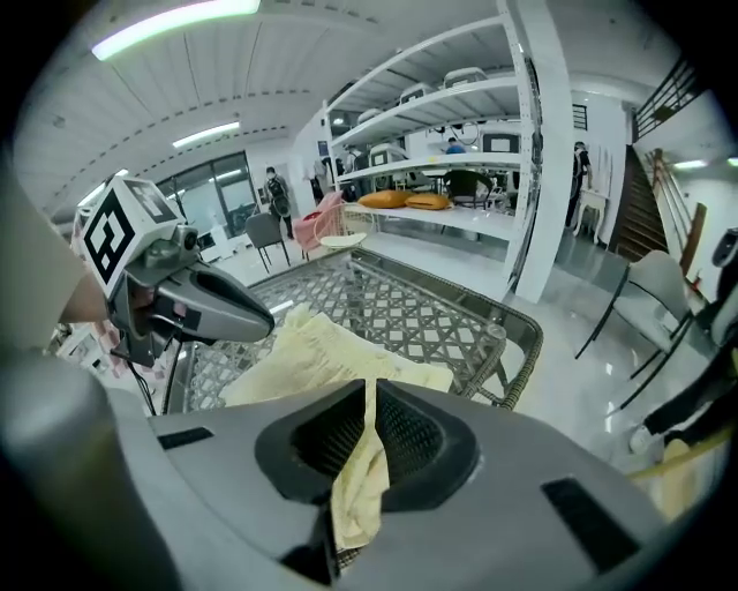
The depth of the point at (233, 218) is 4.1 m.
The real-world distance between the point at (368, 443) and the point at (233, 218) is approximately 6.0 m.
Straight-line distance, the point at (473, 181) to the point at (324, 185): 5.1 m.
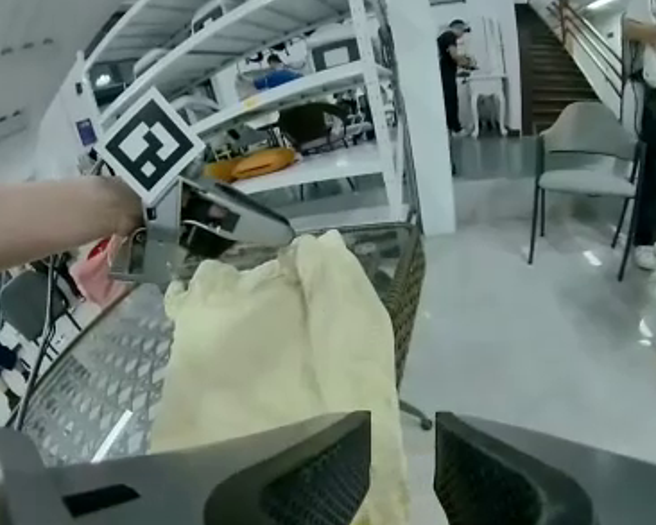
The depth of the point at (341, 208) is 2.0 m.
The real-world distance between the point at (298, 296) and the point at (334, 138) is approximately 2.0 m.
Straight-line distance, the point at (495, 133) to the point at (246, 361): 4.1 m.
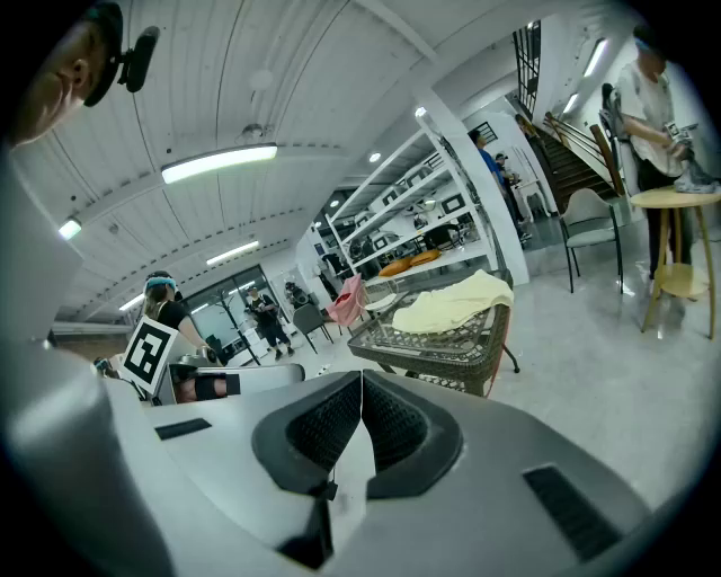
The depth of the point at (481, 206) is 1.6 m.
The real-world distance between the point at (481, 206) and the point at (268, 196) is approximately 3.7 m.
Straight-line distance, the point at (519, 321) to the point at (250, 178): 4.0 m.
